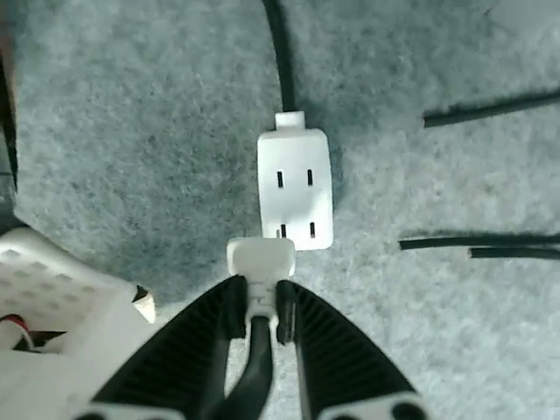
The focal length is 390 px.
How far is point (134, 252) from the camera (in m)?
0.182
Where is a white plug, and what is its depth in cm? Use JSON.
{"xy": [292, 153], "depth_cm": 16.0}
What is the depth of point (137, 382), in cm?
8.0
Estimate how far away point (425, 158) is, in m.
0.179
